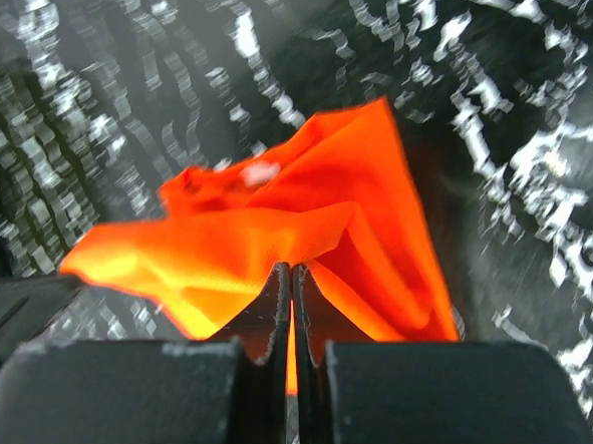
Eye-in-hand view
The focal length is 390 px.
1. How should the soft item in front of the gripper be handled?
Pinch a raised fold firmly between the fingertips and lift it slowly so that it doesn't slip out.
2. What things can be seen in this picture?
A bright orange cloth, a dark surface with white markings, and the black gripper are in view.
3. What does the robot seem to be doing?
Picking up or moving a piece of fabric.
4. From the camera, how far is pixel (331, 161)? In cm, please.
Depth: 25.0 cm.
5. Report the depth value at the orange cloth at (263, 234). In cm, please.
Roughly 21.7 cm.
